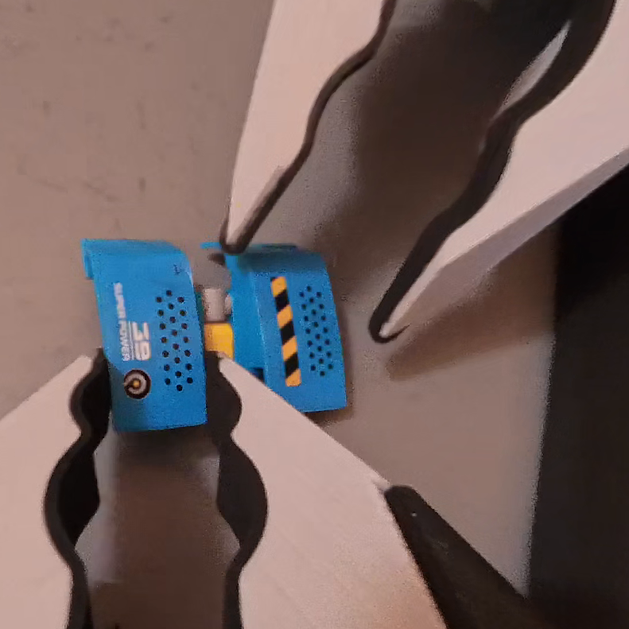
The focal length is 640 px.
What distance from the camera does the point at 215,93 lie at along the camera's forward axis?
21.4 centimetres

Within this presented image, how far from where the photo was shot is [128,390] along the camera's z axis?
0.133 metres

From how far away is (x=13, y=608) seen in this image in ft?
0.211

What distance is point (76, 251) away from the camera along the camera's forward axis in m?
0.175

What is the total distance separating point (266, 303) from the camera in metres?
0.160

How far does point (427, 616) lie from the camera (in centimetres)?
7.5
